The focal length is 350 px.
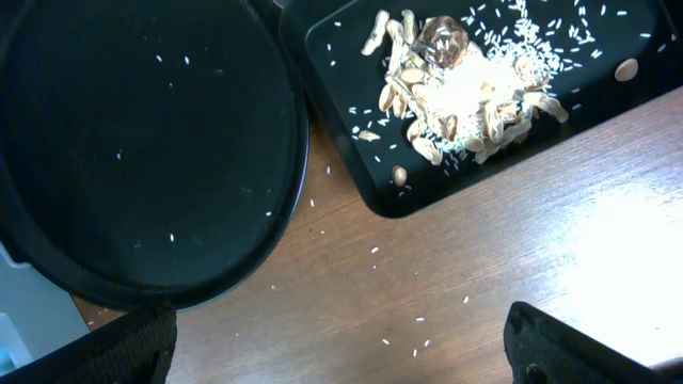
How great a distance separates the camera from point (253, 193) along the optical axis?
12.80 inches

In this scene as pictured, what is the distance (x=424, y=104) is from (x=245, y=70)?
16.0cm

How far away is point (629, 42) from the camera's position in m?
0.260

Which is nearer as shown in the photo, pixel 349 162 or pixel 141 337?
pixel 141 337

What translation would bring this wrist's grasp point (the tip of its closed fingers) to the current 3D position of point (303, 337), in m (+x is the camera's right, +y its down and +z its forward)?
(-0.034, 0.110, 0.246)

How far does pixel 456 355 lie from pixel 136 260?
331 mm

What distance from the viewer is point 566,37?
0.267 metres

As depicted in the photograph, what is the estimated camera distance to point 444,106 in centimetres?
28.3

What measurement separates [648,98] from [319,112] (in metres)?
0.245

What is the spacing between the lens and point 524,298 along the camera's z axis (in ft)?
0.984

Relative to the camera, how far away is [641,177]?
0.272m

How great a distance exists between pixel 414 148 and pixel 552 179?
11.5 centimetres

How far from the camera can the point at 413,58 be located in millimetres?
282

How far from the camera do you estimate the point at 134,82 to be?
1.091 ft

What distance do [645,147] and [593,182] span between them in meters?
0.044

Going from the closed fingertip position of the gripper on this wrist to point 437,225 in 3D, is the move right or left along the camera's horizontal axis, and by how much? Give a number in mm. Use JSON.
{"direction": "right", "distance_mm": 87}

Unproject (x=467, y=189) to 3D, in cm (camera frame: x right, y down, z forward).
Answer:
(11.1, -0.2, 29.7)

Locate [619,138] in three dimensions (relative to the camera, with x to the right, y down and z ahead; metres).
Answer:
(0.223, -0.042, 0.272)

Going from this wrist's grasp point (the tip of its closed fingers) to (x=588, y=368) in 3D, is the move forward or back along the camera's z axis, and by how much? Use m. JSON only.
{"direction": "back", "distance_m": 0.031}

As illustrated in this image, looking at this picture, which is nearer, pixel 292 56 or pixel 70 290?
pixel 292 56

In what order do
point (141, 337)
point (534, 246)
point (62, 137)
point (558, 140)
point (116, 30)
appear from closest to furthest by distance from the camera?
point (141, 337), point (558, 140), point (534, 246), point (116, 30), point (62, 137)

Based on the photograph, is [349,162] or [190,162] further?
[190,162]

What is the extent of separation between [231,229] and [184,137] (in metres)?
0.100

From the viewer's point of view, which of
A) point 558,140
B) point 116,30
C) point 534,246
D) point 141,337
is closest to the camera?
point 141,337

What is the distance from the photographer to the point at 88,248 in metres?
0.367

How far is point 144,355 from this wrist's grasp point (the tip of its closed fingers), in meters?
0.048

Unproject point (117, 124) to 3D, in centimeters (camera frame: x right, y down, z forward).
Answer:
(-21.9, -6.6, 34.2)
